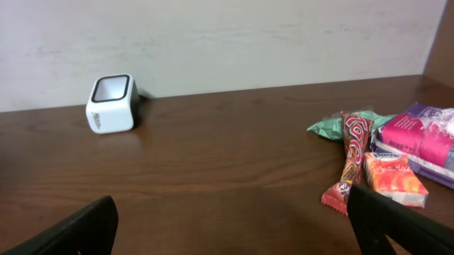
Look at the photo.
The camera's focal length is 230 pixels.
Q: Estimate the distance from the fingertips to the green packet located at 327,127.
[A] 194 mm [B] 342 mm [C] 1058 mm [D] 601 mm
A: [B]
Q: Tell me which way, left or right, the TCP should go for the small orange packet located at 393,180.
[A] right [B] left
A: [A]
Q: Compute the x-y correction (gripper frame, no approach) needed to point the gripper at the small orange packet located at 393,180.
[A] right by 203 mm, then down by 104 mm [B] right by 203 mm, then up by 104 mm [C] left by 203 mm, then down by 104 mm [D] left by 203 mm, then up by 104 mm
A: [A]
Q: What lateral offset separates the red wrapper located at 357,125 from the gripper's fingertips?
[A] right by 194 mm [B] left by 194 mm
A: [A]
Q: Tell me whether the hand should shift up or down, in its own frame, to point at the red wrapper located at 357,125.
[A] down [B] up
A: [A]
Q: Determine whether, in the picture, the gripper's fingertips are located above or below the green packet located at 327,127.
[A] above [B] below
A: [B]
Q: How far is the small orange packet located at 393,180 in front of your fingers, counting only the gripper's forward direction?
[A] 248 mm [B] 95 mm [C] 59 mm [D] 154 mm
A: [D]
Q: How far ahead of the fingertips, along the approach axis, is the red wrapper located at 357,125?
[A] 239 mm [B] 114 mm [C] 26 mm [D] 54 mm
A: [A]
